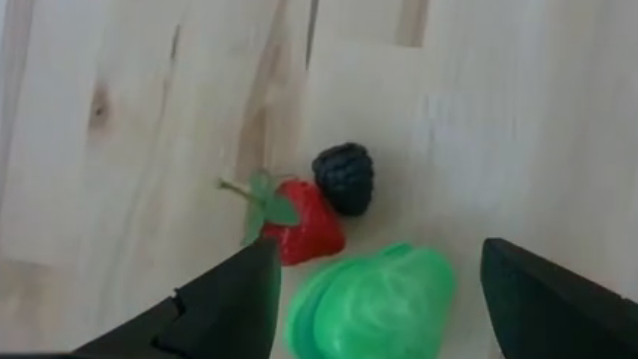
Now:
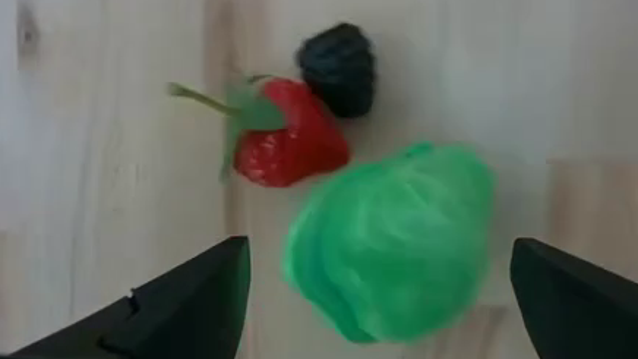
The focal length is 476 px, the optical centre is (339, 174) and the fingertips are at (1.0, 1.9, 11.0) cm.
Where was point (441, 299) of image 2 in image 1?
out of view
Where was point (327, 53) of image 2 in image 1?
[335, 168]
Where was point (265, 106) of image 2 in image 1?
[284, 203]
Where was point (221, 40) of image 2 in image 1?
[254, 137]
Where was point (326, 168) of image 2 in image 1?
[325, 254]
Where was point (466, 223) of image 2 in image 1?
[426, 318]
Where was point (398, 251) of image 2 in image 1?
[373, 331]
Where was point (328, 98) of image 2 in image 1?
[334, 201]
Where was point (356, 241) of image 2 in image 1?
[341, 318]
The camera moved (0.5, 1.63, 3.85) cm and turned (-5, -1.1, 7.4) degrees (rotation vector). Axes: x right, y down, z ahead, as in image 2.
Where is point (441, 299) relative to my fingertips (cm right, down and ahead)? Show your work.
In image 1: out of view, so can't triangulate
Depth ≈ 11.7 cm
Right of the camera = (x - centre x) · depth / focal length = (441 - 339) · 11.7 / 476 = 2.5 cm
Down from the camera = (y - centre y) · depth / focal length = (299 - 174) · 11.7 / 476 = 3.1 cm
From the fingertips = (right, down, depth) - fingertips = (2.5, 3.1, 11.7) - (1.0, 1.9, 11.0) = (1.5, 1.2, 0.7) cm
Is that point where the fingertips would close? maybe
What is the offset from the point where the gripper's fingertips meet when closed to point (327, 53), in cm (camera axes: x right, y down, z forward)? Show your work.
In image 1: (335, 168)
Lens distortion: small
Corrected for the turn = (335, 168) rotated by (5, 1.1, -7.4) degrees = (341, 126)
Shift in y = 126 - 53 = 73 px
Pixels from centre = 126 - 174 = -48 px
Depth = (focal length · move down - pixels from centre · move ahead) / shift = (476 · 1.63 - (-48) · 3.85) / 73 = (775.88 - (-184.8)) / 73 = 960.68 / 73 = 13.2 cm
Right of the camera = (x - centre x) · depth / focal length = (327 - 339) · 13.2 / 476 = -0.3 cm
Down from the camera = (y - centre y) · depth / focal length = (53 - 174) · 13.2 / 476 = -3.4 cm
From the fingertips = (right, down, depth) - fingertips = (-0.3, -3.4, 13.2) - (1.0, 1.9, 11.0) = (-1.3, -5.3, 2.2) cm
Is that point where the fingertips would close? no
